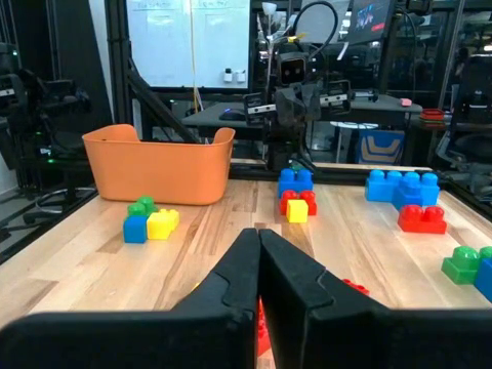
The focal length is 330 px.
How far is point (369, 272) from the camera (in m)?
0.427
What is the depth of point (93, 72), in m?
3.050
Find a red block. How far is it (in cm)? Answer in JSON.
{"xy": [418, 220], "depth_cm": 52.7}
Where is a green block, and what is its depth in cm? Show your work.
Location: (461, 264)
Edges: (455, 282), (467, 246)
Size in pixels = √((467 - 455)² + (282 - 246)²) = 38 px
True size ≈ 4.7 cm
Depth = focal length · true size / size in pixels = 330 · 4.7 / 38 = 40.8 cm
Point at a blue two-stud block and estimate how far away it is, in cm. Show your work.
Location: (379, 185)
Edges: (382, 201), (383, 173)
Size in pixels = √((383 - 382)² + (201 - 173)²) = 28 px
True size ≈ 5.7 cm
Depth = focal length · true size / size in pixels = 330 · 5.7 / 28 = 67.2 cm
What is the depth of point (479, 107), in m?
2.013
